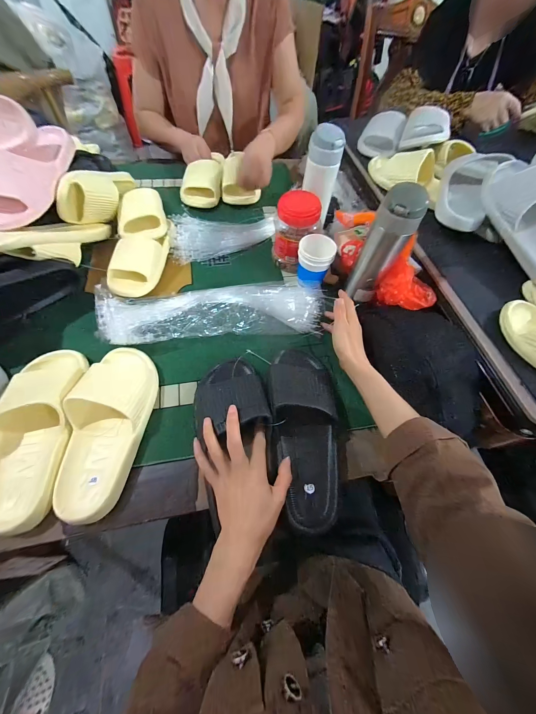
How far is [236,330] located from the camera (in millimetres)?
497

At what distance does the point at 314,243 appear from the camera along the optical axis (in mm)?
518

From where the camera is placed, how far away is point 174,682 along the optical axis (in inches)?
9.70

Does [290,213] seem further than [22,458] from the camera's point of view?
Yes

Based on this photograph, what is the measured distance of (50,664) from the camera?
2.396 ft

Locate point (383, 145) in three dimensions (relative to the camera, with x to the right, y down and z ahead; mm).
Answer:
(297, -548, 672)

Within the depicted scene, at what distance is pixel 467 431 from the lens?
395mm

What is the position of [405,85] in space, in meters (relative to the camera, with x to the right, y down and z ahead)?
(0.432, -0.857, 0.819)

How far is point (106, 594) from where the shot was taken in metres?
0.834

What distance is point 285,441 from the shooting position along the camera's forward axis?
391 mm

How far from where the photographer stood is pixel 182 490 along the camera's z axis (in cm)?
36.7

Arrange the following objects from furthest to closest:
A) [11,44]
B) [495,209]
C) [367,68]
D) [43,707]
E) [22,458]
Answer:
[367,68] → [11,44] → [43,707] → [495,209] → [22,458]

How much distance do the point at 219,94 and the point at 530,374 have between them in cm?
101.3

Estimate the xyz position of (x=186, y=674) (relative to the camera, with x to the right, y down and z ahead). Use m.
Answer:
(-0.078, 0.302, 0.247)

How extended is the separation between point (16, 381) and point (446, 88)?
1.546 meters

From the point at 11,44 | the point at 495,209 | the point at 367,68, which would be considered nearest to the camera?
the point at 495,209

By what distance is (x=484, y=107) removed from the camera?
740 mm

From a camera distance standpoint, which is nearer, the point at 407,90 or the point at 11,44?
the point at 407,90

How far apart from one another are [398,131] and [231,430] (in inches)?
32.77

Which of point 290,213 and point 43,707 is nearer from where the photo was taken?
point 290,213

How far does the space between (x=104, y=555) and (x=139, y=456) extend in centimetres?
77.4

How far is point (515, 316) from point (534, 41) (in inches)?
46.66

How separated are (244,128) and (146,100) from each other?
0.307 metres
